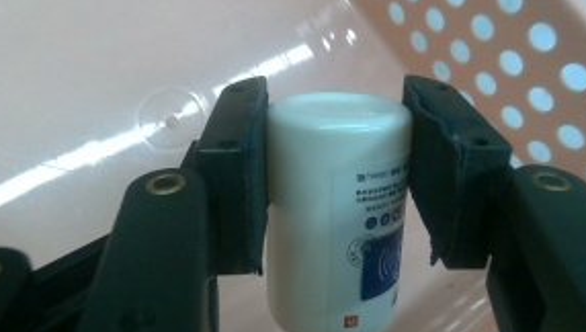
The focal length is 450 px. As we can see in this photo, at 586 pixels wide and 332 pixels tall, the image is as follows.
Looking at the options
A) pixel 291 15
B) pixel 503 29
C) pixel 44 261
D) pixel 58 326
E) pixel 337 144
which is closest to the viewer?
pixel 58 326

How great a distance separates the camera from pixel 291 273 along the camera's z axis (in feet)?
0.315

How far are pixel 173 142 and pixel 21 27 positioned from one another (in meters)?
0.079

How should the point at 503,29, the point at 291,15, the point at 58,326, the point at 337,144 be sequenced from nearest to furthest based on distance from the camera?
the point at 58,326 → the point at 337,144 → the point at 503,29 → the point at 291,15

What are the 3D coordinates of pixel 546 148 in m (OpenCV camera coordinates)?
(0.086, -0.006, 0.147)

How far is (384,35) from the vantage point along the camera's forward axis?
0.625ft

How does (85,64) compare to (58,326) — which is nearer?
(58,326)

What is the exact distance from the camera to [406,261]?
175 millimetres

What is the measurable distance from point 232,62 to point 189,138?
0.122ft

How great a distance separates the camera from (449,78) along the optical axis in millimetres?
170

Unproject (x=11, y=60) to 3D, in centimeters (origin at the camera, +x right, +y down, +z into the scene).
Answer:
(-11.2, -4.2, 17.9)

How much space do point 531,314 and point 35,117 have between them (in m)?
0.178

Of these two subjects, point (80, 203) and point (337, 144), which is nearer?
point (337, 144)

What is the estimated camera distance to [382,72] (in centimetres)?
19.1

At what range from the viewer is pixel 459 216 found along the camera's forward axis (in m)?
0.081

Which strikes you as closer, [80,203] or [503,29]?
[503,29]

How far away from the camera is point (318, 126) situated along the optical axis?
8.8cm

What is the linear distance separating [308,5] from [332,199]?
13.2 centimetres

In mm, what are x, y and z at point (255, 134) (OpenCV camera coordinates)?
(-7, -6, 88)

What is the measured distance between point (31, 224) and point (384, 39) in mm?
158

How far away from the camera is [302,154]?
0.090m

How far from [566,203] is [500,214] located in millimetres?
11

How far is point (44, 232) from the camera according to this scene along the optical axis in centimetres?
16.7
